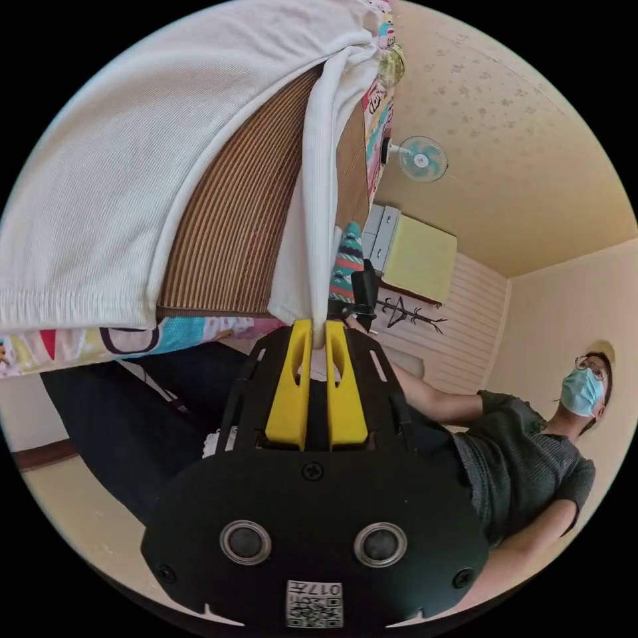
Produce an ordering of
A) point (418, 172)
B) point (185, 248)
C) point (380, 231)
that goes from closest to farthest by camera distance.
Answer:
point (185, 248) < point (418, 172) < point (380, 231)

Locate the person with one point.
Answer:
(525, 452)

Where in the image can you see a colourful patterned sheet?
(133, 335)

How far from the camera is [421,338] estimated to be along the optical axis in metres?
2.47

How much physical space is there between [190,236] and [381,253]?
2.21 metres

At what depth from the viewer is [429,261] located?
209.0cm

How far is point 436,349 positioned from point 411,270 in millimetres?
1230

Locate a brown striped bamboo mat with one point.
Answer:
(232, 239)

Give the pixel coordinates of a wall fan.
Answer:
(417, 159)

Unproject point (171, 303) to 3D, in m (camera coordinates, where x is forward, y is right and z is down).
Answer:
(0.156, -0.156, -0.024)

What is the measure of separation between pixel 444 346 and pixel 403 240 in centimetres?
162.7

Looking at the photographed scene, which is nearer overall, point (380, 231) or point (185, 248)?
point (185, 248)

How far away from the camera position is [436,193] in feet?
4.71

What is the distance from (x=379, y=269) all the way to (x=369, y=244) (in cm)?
32.9

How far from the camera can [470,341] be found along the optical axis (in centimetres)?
233.3

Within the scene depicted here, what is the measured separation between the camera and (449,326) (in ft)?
7.80

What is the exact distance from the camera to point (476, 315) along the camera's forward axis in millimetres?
2280

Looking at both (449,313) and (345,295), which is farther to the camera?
(449,313)

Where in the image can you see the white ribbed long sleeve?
(119, 186)

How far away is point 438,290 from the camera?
2102mm

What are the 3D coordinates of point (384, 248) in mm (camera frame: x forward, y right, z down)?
(2033, 745, -921)

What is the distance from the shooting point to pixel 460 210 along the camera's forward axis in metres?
1.48
